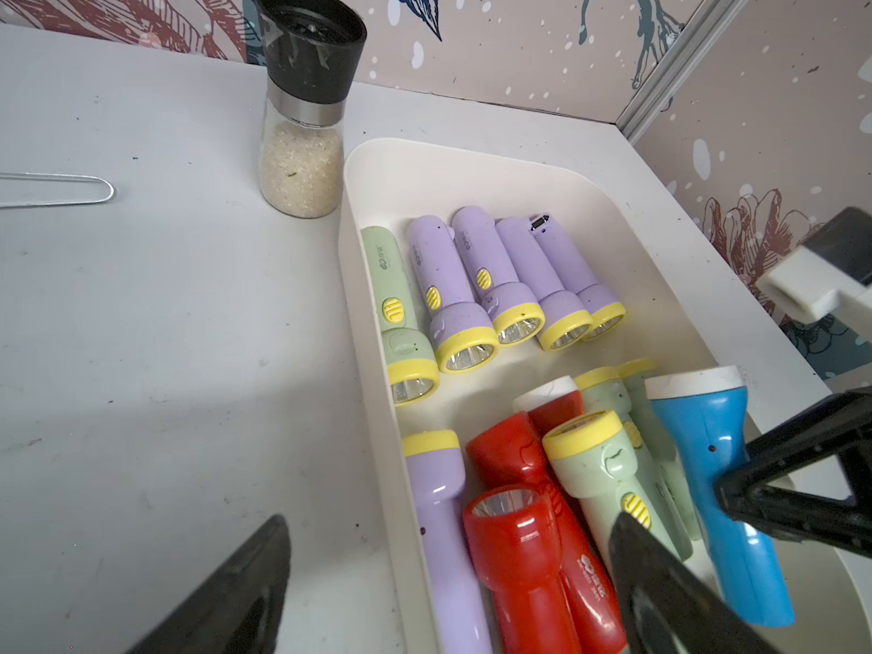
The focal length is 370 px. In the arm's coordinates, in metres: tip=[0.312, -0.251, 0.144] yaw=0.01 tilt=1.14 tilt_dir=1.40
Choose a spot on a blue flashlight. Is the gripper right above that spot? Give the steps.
Blue flashlight: at (703, 431)
Spot straight below the gripper: (355, 570)
Error right in the image ≈ 0.151 m
Error up in the image ≈ 0.053 m
Image right, in the arm's axes = (cos(yaw), sin(yaw)) = (cos(0.01), sin(0.01)) = (1.000, 0.010)
Image up, in the arm's axes = (-sin(yaw), cos(yaw)) = (-0.010, 1.000)
Move = error right × image right + error up × image up = 0.151 × (1.000, 0.010) + 0.053 × (-0.010, 1.000) = (0.150, 0.055) m
New position = tip + move = (0.312, -0.251) + (0.150, 0.055) = (0.462, -0.196) m
Length of the move = √(0.150² + 0.055²) = 0.160 m
Lined up (within 0.02 m)? 0.160 ≥ 0.02, so no
